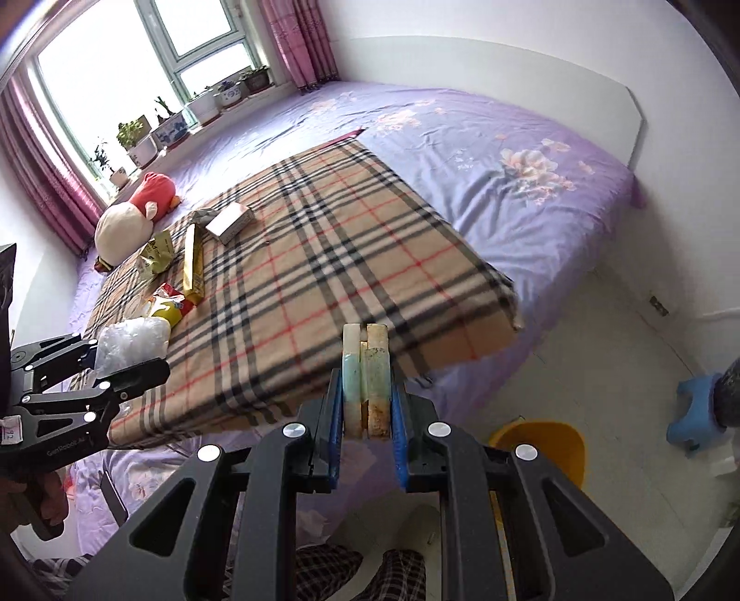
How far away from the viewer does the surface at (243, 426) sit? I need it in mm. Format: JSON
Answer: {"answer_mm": 189}
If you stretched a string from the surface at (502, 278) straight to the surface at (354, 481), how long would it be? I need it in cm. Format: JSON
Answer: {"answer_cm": 36.0}
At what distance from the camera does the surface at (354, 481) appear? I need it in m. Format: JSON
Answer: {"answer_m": 0.371}
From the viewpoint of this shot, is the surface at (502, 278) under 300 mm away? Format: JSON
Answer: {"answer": true}
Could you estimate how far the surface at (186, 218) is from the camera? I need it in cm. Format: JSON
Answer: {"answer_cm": 40.2}
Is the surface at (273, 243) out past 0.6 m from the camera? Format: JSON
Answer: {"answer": false}
